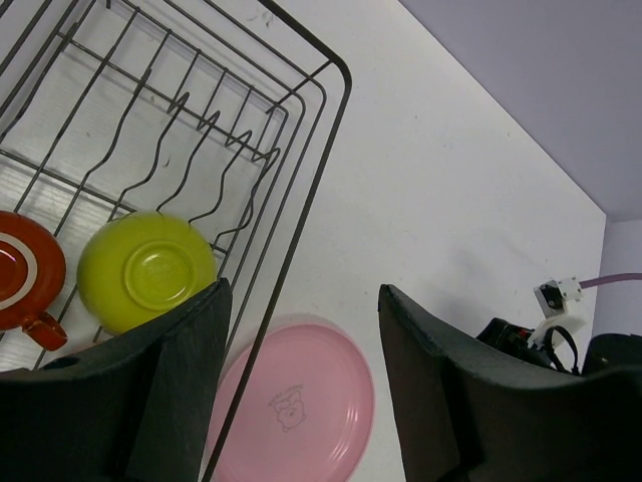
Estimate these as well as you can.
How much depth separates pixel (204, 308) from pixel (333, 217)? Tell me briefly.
Measured from the camera, pixel (333, 217) sits behind pixel (204, 308) by 365mm.
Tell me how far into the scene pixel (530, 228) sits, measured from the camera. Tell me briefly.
The depth of pixel (530, 228) is 716mm.
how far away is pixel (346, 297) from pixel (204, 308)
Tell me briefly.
The segment joining pixel (204, 308) and pixel (346, 297) has a length of 377mm.
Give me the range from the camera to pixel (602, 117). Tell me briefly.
The camera sees pixel (602, 117) at a depth of 636mm.
